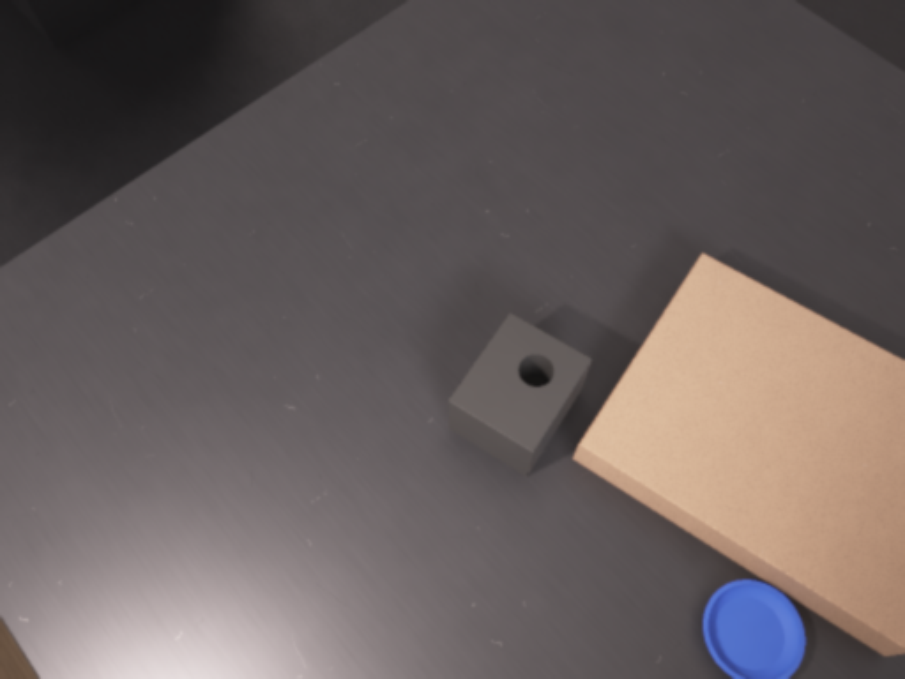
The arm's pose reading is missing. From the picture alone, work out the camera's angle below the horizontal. approximately 65°
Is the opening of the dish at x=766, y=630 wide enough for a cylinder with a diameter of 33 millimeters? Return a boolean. true
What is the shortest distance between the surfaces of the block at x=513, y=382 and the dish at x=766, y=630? approximately 150 millimeters
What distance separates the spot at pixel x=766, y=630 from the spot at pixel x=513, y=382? approximately 239 millimeters
